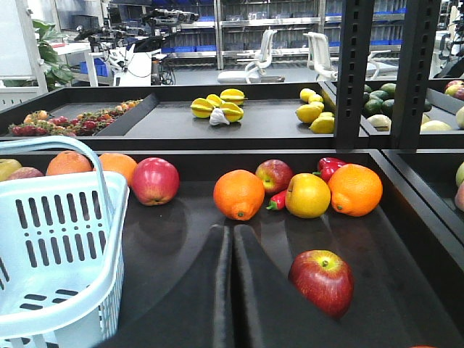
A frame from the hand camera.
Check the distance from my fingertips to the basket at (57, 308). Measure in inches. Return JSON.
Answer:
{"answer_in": 8.6}
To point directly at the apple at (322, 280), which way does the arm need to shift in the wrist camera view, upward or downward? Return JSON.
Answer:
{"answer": "down"}
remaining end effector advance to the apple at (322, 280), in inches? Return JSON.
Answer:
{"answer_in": 9.2}
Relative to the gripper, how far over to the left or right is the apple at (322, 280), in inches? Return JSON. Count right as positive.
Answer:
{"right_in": 4.0}
